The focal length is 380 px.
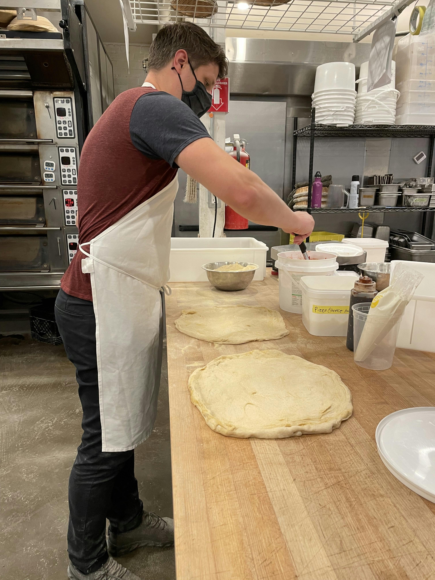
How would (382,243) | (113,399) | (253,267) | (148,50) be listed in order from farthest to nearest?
1. (148,50)
2. (382,243)
3. (253,267)
4. (113,399)

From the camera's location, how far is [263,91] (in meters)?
3.62

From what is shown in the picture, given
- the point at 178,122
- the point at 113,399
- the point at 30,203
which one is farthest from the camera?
the point at 30,203

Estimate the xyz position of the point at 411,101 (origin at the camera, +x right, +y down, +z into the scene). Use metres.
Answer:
(1.61, -1.57, 3.20)

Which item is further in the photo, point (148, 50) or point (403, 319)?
point (148, 50)

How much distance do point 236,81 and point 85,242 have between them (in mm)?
3048

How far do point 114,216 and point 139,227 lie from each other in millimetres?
73

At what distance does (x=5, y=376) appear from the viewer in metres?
2.76

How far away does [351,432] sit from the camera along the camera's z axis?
755 mm

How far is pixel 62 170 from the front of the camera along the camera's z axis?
2.89 meters

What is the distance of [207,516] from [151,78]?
1.15m

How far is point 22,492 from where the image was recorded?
1.72 meters

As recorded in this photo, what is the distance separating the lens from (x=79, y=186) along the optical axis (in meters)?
1.09

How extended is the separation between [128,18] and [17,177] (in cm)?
178

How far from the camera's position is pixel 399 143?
3.88m

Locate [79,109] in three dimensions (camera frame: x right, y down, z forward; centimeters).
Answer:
(-101, -133, 282)

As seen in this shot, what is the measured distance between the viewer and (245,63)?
346 centimetres

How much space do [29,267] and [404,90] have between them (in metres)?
3.43

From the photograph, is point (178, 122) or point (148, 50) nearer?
point (178, 122)

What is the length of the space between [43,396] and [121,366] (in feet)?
5.68

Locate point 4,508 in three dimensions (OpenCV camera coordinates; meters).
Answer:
(-0.91, 0.93, 1.63)

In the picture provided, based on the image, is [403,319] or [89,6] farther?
[89,6]

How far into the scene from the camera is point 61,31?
270cm
